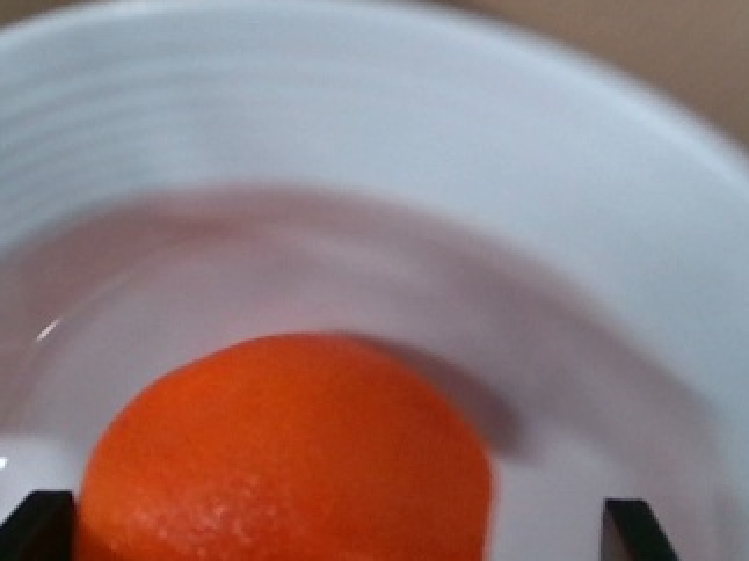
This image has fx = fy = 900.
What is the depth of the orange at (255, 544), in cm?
14.2
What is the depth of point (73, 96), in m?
0.131
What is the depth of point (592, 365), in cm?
15.9
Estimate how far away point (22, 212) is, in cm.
14.8
